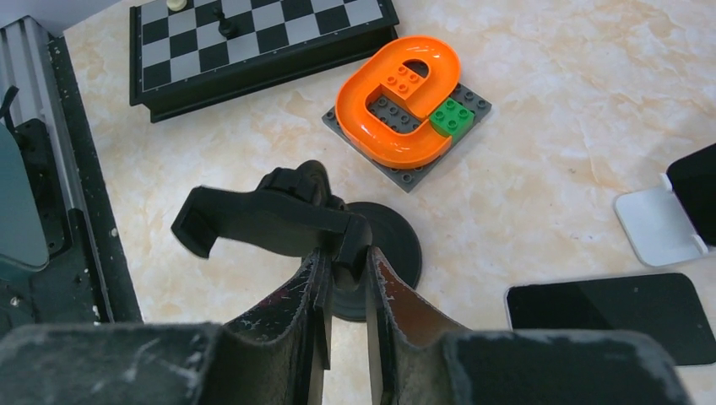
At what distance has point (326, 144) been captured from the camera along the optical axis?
0.398m

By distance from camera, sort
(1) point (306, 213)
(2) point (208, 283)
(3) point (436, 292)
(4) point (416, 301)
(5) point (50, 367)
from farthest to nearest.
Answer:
(2) point (208, 283) > (3) point (436, 292) > (1) point (306, 213) > (4) point (416, 301) > (5) point (50, 367)

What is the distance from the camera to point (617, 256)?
316 millimetres

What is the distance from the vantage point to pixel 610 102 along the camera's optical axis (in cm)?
36.6

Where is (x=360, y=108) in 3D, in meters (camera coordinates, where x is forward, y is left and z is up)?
(0.378, -0.003, 0.100)

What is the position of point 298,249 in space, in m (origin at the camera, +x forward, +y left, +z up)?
(0.157, 0.026, -0.019)

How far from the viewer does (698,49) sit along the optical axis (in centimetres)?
37.1

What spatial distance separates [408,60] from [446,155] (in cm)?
11.1

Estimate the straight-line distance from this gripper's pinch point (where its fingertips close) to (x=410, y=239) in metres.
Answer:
0.196

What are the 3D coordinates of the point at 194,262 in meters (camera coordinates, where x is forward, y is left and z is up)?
(0.375, 0.169, -0.060)

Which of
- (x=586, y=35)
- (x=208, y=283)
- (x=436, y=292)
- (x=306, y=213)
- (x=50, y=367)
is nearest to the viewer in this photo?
(x=50, y=367)

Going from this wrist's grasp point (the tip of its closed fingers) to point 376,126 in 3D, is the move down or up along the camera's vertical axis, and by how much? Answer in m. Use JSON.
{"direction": "up", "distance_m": 0.100}

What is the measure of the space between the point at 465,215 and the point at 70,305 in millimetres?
413

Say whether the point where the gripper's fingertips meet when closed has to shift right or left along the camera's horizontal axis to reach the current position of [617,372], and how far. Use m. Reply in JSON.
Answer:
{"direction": "right", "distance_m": 0.027}

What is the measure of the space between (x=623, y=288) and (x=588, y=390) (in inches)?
13.38

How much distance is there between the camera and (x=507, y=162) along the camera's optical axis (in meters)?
0.361

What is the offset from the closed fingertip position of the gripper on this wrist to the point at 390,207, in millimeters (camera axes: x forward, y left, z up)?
(205, -35, 18)

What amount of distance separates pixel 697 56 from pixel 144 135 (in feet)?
2.012

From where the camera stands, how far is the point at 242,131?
0.421 metres

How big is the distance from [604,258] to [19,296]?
1.901 feet

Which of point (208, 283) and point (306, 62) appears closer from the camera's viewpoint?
point (208, 283)

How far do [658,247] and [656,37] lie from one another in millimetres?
236

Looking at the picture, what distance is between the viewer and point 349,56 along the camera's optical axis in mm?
427

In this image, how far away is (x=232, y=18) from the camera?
0.432 meters

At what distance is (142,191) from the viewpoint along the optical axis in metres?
0.414

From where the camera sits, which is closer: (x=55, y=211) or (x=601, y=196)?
(x=601, y=196)

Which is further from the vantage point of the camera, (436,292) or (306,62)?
(306,62)
